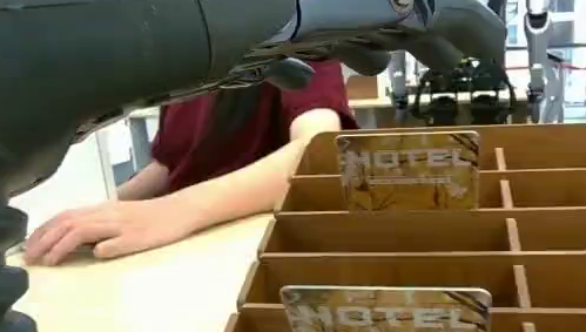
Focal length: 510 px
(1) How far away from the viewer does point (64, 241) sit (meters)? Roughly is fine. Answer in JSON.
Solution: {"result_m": 0.52}
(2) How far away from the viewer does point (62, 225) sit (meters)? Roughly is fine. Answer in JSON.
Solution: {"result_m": 0.53}
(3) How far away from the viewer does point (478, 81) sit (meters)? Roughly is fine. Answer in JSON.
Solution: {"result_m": 1.70}
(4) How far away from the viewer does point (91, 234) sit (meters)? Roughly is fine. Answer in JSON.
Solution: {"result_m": 0.53}
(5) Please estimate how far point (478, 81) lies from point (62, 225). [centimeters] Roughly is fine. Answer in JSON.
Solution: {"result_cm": 150}
